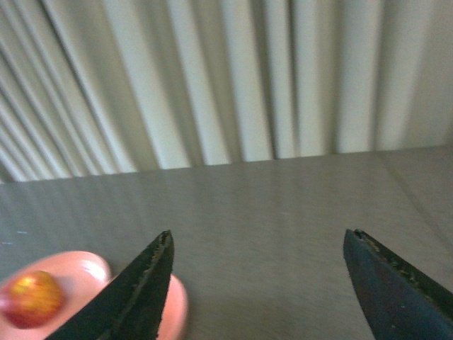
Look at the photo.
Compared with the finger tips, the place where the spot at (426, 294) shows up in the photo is lower.
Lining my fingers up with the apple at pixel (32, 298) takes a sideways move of 279 mm to the left.
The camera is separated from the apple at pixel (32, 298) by 388 mm.
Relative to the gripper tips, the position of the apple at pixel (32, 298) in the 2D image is lower.
